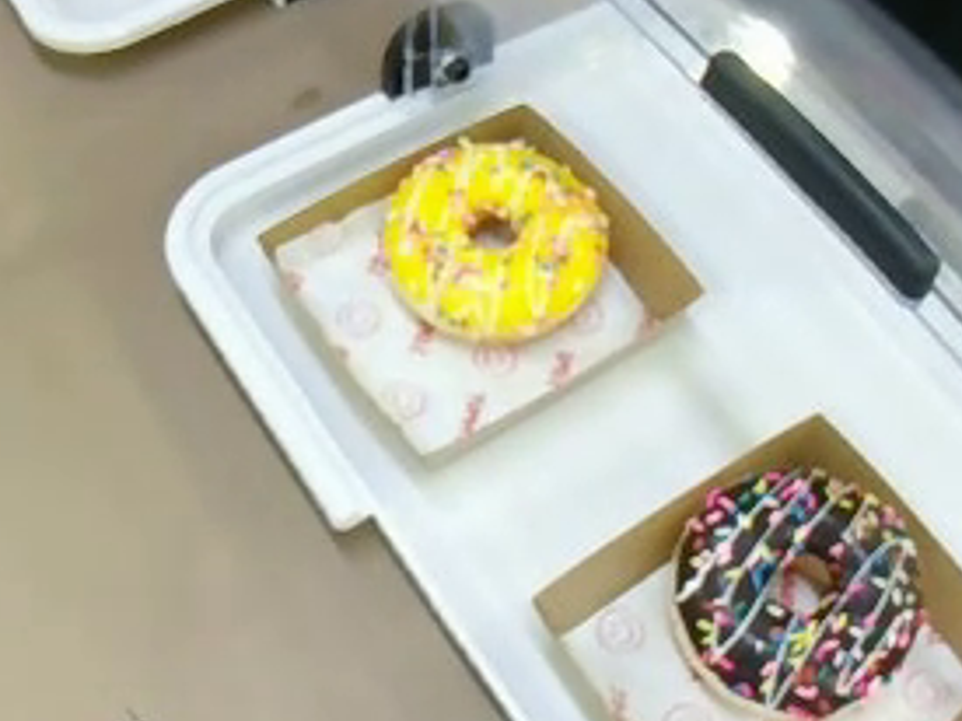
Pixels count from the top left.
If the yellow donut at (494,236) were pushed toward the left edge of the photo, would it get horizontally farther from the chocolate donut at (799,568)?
Yes
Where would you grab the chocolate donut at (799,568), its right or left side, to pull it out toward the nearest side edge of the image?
Right
